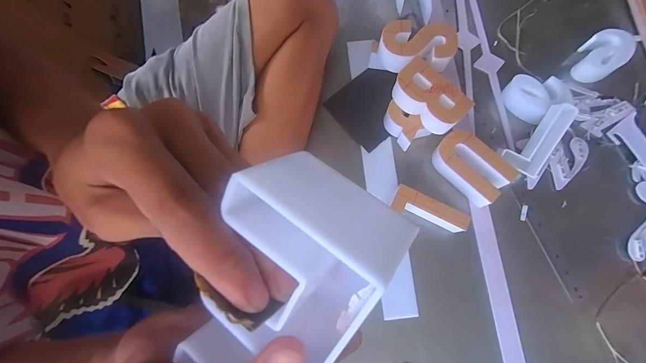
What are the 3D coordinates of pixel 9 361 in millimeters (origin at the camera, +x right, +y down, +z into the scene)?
(-212, 122, 232)

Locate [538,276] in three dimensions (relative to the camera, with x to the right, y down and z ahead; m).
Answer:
(0.321, 0.141, 0.483)

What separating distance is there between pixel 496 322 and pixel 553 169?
251 millimetres

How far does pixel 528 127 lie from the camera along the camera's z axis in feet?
1.769

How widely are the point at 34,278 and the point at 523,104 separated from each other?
0.655 m

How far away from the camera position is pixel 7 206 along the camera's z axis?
0.229 m

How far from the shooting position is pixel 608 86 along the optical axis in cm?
56.1

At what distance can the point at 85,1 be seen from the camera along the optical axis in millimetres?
1336

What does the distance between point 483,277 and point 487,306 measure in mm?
41

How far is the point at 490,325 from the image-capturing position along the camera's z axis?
1.525 feet

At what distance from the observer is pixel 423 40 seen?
1.563 feet

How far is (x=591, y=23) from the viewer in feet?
1.902

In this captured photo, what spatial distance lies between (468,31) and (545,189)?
1.002ft

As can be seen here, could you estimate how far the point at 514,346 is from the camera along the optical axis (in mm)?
462

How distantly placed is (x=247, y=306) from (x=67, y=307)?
33.2cm

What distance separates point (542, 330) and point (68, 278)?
59.3cm

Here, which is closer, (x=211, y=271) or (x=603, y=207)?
(x=211, y=271)

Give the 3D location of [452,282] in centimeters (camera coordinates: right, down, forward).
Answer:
(19.6, 15.2, 49.4)

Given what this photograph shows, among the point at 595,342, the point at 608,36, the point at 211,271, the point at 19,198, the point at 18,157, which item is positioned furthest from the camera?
the point at 608,36

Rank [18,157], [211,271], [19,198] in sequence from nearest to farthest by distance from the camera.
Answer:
[211,271]
[19,198]
[18,157]

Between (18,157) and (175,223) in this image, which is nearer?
(175,223)

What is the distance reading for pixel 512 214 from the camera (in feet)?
1.634

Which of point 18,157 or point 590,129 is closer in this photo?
point 18,157
